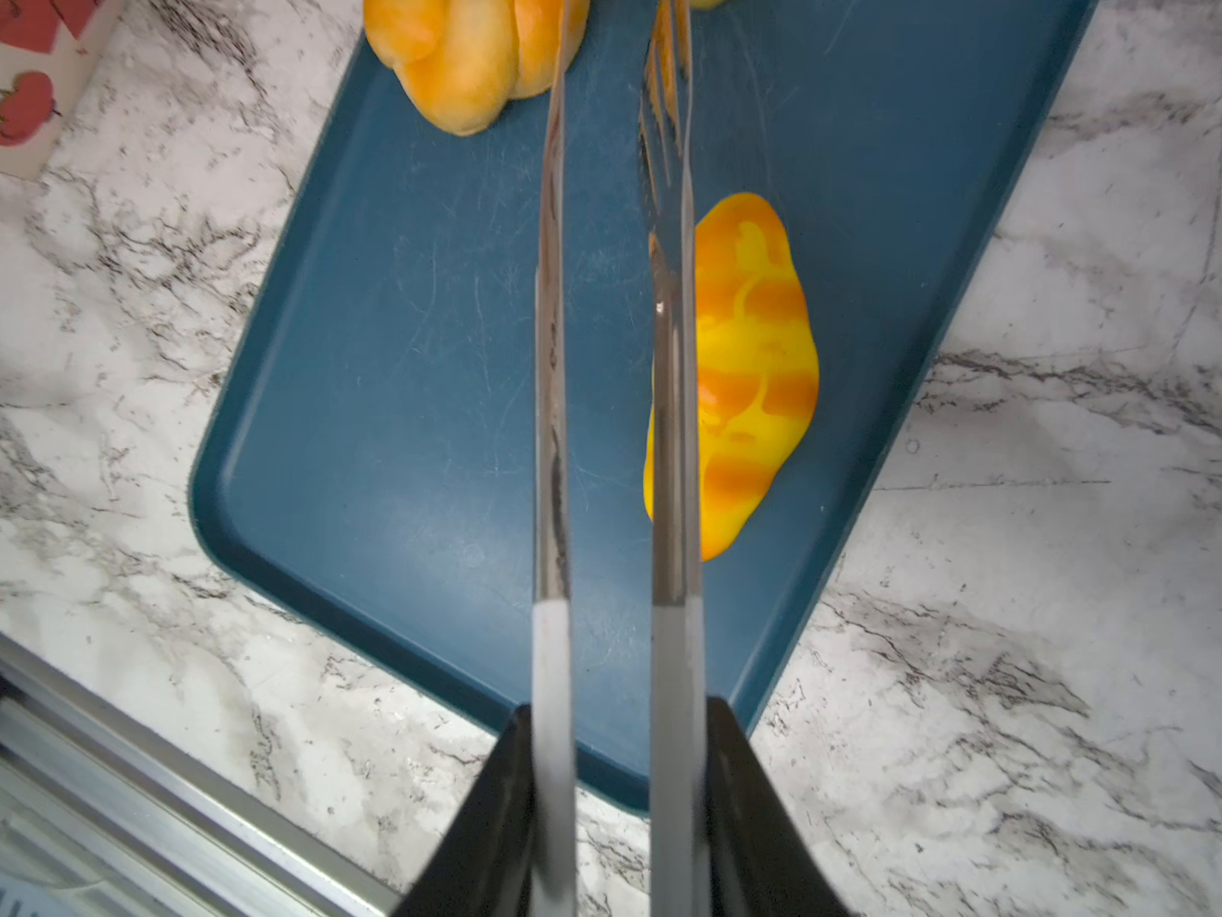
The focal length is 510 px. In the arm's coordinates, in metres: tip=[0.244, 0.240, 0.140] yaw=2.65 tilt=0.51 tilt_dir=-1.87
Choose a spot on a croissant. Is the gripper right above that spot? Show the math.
Croissant: pixel (754, 373)
Going straight down, the gripper lands at: (620, 738)
Gap right in the picture ~ 0.038 m
Gap up in the picture ~ 0.077 m
Picture right, in the arm's axes = (cos(yaw), sin(yaw)) = (cos(2.65), sin(2.65)) = (-0.882, 0.472)
Picture up, in the arm's axes = (-sin(yaw), cos(yaw)) = (-0.472, -0.882)
Move = gap right * picture right + gap up * picture up = 0.038 * (-0.882, 0.472) + 0.077 * (-0.472, -0.882) = (-0.070, -0.050) m
Goal = tip + move = (0.244, 0.240) + (-0.070, -0.050) = (0.174, 0.190) m
Distance to move = sqrt((-0.070)**2 + (-0.050)**2) = 0.086 m
Lined up (within 0.02 m)? 0.086 >= 0.02, so no
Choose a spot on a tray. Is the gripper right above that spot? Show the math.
Tray: pixel (393, 358)
Going straight down, the gripper lands at: (620, 738)
Gap right in the picture ~ -0.117 m
Gap up in the picture ~ 0.092 m
Picture right, in the arm's axes = (cos(yaw), sin(yaw)) = (cos(2.65), sin(2.65)) = (-0.882, 0.472)
Picture up, in the arm's axes = (-sin(yaw), cos(yaw)) = (-0.472, -0.882)
Move = gap right * picture right + gap up * picture up = -0.117 * (-0.882, 0.472) + 0.092 * (-0.472, -0.882) = (0.060, -0.136) m
Goal = tip + move = (0.244, 0.240) + (0.060, -0.136) = (0.304, 0.104) m
Distance to move = sqrt(0.060**2 + (-0.136)**2) = 0.149 m
Lined up (within 0.02 m)? 0.149 >= 0.02, so no
